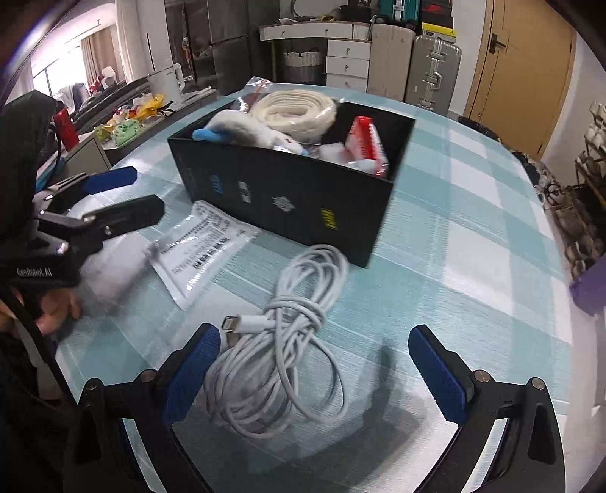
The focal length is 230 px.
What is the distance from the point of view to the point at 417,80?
117.0 cm

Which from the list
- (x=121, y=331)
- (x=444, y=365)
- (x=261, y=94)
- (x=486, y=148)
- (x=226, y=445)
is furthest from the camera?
(x=486, y=148)

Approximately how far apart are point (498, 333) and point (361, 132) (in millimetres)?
182

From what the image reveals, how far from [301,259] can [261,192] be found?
0.053 meters

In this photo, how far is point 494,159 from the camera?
29.5cm

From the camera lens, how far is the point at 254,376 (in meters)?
0.120

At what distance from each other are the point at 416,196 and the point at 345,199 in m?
0.127

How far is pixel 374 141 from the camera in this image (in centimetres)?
14.5

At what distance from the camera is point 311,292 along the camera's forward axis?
5.90 inches

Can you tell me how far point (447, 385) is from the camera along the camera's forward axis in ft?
0.222

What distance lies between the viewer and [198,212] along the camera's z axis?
6.70 inches

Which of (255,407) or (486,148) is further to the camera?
(486,148)

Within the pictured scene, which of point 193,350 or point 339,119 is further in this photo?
point 339,119

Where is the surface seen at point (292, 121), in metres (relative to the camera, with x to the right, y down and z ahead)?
(-0.018, -0.118, 0.169)

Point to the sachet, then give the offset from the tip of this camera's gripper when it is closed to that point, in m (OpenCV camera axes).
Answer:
(201, 250), offset (-0.086, -0.046, 0.031)

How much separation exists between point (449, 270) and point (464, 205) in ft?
0.328

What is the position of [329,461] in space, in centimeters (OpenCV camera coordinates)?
(0.8, 10.8, 9.2)

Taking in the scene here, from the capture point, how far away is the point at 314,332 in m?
0.134
